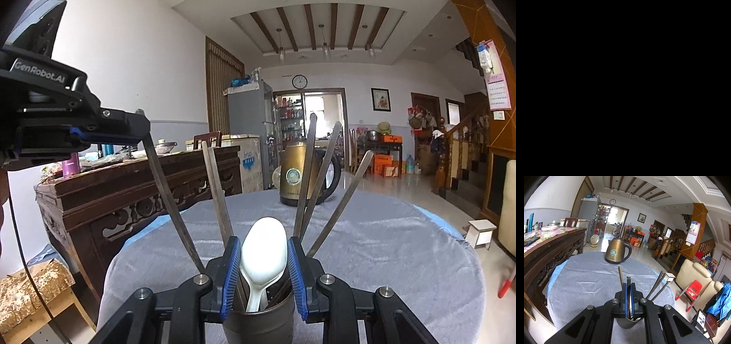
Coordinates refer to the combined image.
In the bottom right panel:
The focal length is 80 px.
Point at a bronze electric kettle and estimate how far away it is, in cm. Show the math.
Position in the image: (617, 250)
Edge pixels: (615, 264), (621, 239)
Span in the image = √((621 - 615)² + (264 - 239)²) = 26 px
Real span ≈ 21.4 cm
Distance from the camera = focal length × real span / span in the image = 80 × 21.4 / 26 = 65.8 cm
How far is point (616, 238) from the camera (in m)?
0.623
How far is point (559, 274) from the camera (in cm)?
34.0
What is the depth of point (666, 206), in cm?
323.7
